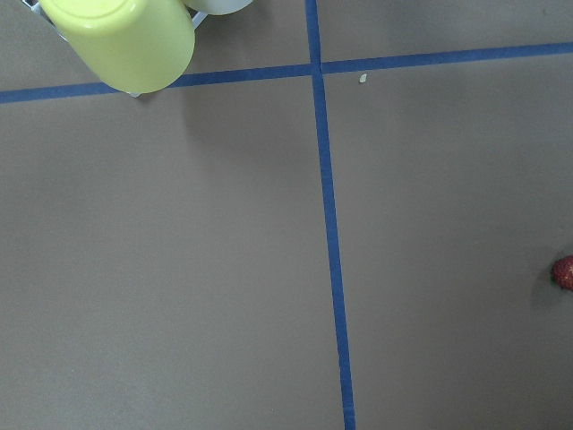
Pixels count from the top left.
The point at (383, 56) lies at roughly 36.1 cm from the camera.
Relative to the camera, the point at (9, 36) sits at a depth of 34.8 cm.
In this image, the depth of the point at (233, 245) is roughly 36.4 cm.
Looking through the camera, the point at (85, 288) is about 36.1 cm away.
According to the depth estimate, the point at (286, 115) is 36.0 cm from the camera.
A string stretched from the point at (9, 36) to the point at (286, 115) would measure 24.2 cm.
